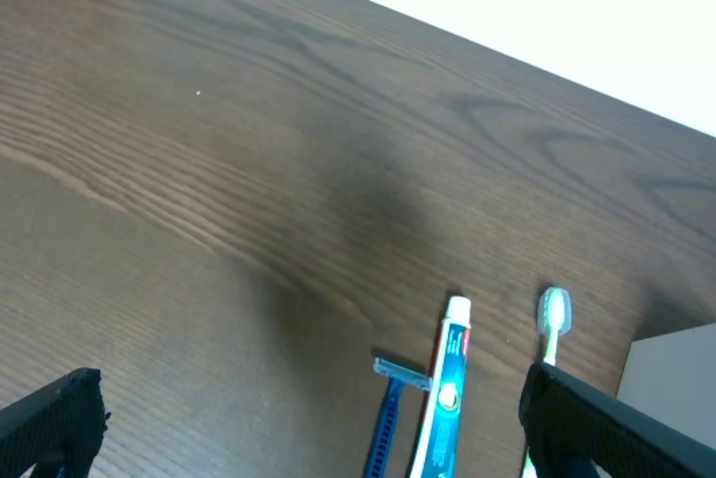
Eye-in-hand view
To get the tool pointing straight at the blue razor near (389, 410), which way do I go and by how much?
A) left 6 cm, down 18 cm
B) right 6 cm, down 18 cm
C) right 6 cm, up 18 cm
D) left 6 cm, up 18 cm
B
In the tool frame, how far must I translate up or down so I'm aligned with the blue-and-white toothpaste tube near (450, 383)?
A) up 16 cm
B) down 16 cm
B
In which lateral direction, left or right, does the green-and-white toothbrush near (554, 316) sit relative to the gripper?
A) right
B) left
A
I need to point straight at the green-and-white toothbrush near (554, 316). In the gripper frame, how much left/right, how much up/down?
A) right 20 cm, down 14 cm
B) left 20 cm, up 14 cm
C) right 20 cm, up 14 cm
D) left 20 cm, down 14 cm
A
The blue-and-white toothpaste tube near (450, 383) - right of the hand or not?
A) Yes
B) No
A
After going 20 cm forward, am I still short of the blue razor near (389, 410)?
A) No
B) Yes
A
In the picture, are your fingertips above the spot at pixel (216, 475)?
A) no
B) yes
B
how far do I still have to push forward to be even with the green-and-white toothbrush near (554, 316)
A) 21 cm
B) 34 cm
A
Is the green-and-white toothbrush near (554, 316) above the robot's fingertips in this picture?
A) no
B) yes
B
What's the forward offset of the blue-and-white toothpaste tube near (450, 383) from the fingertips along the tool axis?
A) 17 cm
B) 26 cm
A
